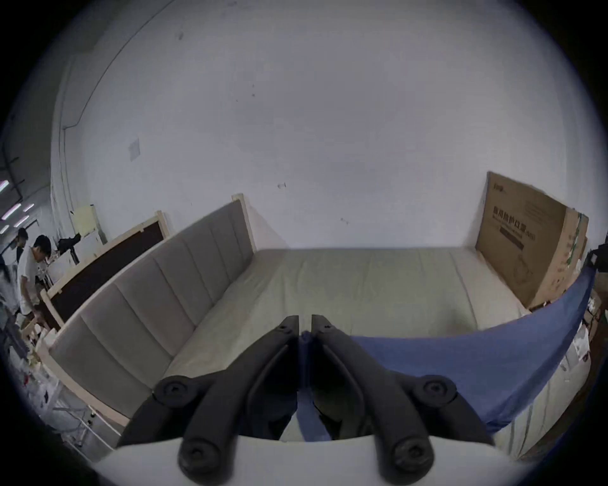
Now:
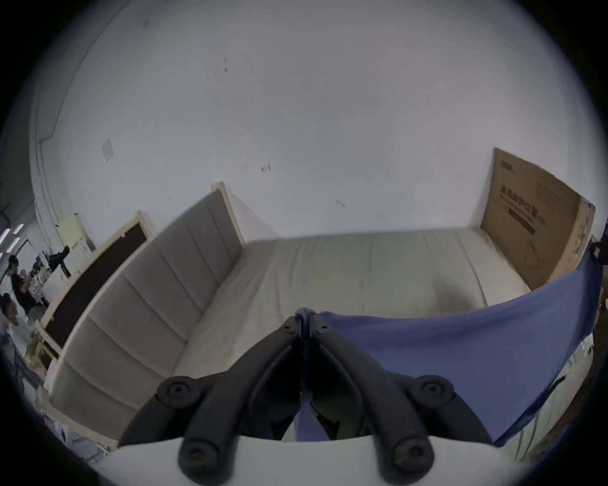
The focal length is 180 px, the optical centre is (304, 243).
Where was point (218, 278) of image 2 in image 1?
[230, 277]
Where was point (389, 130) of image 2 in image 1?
[390, 158]
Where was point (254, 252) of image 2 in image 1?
[263, 259]
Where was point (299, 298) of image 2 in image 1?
[301, 299]
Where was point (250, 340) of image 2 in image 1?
[255, 329]
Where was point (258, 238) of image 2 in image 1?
[268, 247]
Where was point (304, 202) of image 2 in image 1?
[312, 218]
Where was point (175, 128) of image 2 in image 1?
[203, 140]
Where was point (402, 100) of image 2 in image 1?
[402, 131]
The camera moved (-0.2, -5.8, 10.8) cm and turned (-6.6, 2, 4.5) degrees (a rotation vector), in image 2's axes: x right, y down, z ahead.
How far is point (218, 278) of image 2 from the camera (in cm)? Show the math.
Match in image 1: (230, 277)
Lens distortion: too large to triangulate
Depth ≈ 76.4 cm
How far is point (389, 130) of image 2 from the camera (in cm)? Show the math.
Match in image 1: (390, 158)
Lens distortion: too large to triangulate
Depth ≈ 62.8 cm
